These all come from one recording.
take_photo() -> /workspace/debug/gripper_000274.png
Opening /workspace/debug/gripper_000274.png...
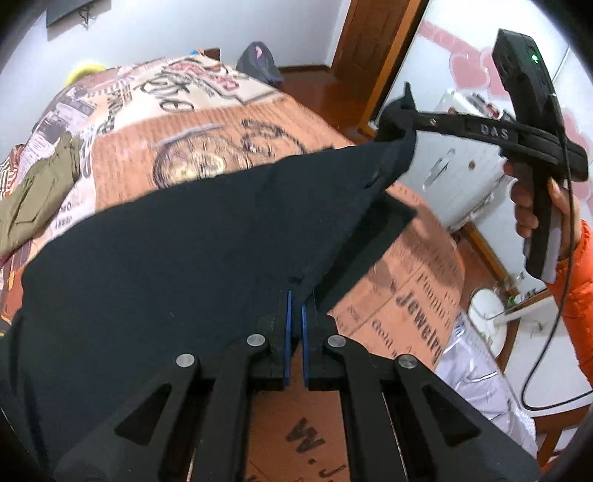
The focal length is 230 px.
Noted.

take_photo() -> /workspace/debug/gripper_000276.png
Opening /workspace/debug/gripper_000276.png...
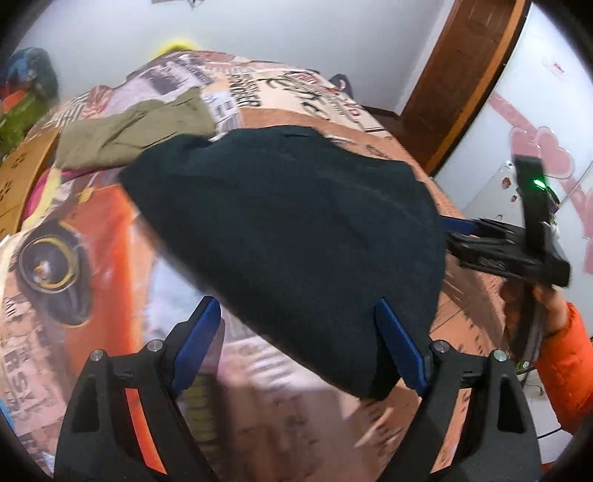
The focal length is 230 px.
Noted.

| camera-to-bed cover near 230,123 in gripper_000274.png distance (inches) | 13.0 |
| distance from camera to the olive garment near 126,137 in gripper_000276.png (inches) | 10.3 |
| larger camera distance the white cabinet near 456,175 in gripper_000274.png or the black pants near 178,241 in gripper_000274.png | white cabinet |
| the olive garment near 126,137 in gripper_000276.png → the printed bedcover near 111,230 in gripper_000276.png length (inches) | 7.3 |
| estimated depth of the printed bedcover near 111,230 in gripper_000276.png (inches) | 7.3 |
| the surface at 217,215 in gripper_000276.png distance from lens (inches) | 4.9 |
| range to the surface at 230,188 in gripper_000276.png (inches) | 5.2 |
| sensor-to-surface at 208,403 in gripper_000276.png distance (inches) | 3.7 |
